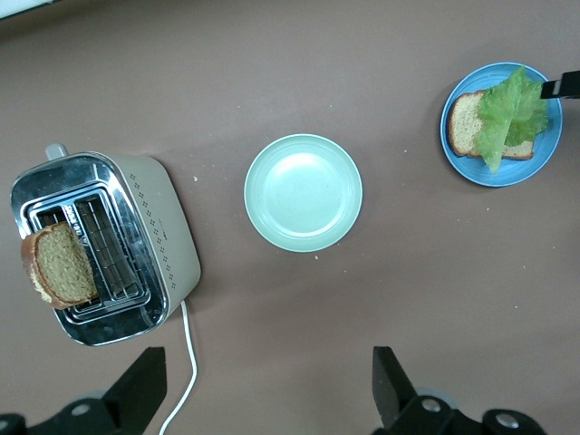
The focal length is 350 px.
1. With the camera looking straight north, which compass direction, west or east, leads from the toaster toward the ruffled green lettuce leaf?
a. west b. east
b
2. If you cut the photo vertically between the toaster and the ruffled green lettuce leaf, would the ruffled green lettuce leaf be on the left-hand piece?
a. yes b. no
b
